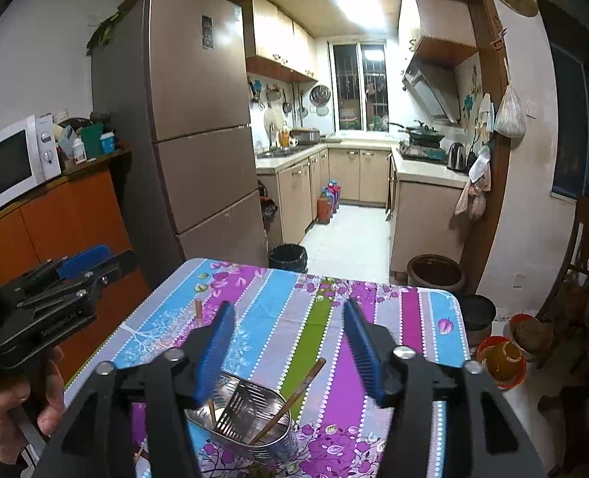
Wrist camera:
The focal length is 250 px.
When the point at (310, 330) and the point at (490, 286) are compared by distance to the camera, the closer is the point at (310, 330).
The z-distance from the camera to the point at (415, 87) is 194.2 centimeters.
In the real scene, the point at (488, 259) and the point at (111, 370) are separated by 152.6 centimeters, point to point.
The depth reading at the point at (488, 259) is 106.6 centimeters.
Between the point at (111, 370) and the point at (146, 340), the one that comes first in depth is the point at (111, 370).
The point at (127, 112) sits 69.9 centimeters from the camera.
